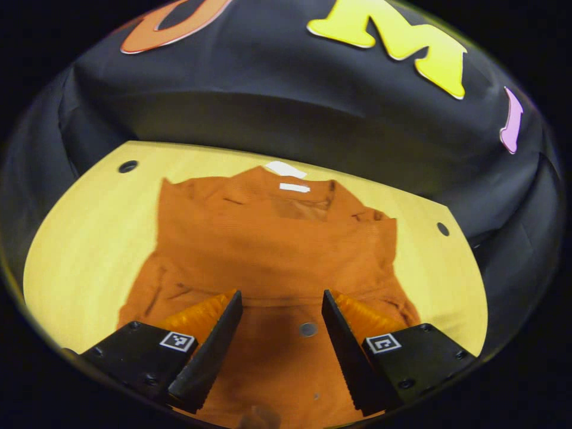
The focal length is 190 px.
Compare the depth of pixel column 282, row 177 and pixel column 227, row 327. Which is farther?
Pixel column 282, row 177
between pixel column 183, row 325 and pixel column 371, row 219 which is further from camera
Pixel column 371, row 219
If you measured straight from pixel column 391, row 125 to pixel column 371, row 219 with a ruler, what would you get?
Approx. 0.209 meters
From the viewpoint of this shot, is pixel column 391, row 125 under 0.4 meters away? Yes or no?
Yes
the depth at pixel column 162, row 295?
Approx. 0.175 meters
